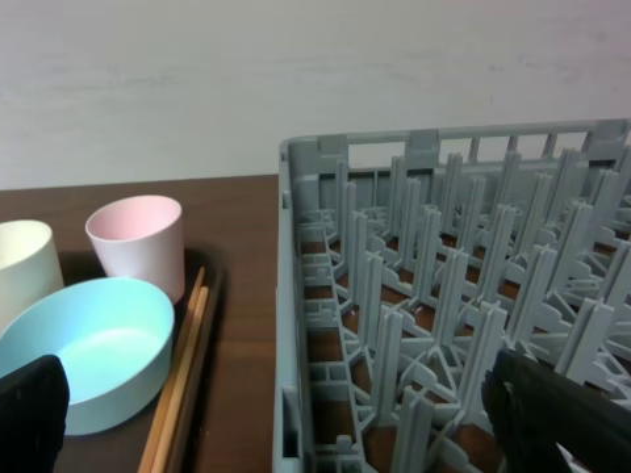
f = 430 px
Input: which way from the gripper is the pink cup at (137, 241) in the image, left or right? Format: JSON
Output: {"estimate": "left"}
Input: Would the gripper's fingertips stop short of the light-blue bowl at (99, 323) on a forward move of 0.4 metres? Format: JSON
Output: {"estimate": false}
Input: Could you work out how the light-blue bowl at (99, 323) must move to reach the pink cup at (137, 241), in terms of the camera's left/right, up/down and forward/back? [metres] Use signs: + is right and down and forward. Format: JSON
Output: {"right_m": 0.036, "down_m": -0.066, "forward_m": -0.017}
